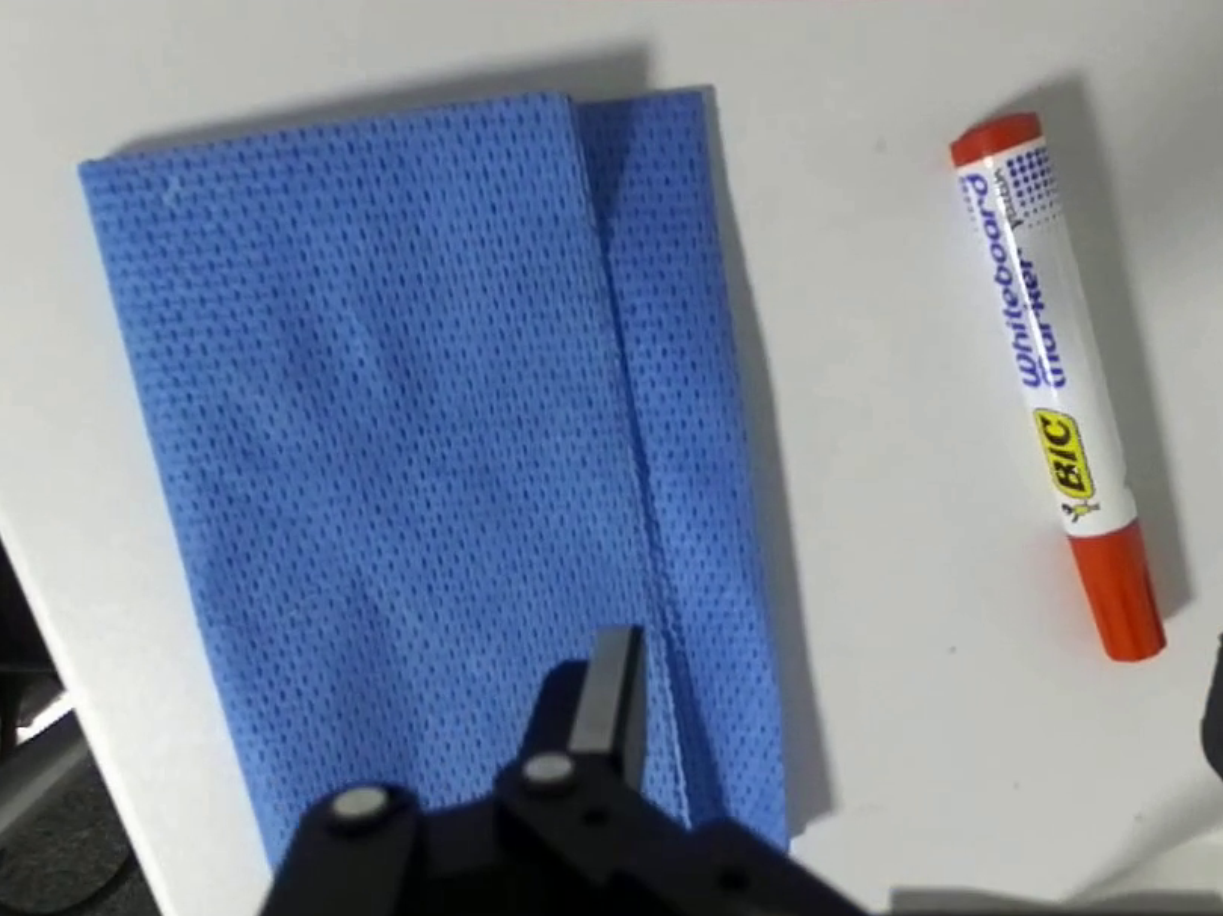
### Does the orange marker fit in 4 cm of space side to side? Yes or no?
yes

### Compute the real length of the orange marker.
approximately 13.6 cm

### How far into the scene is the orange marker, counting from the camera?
approximately 25.4 cm

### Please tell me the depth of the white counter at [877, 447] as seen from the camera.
approximately 27.4 cm

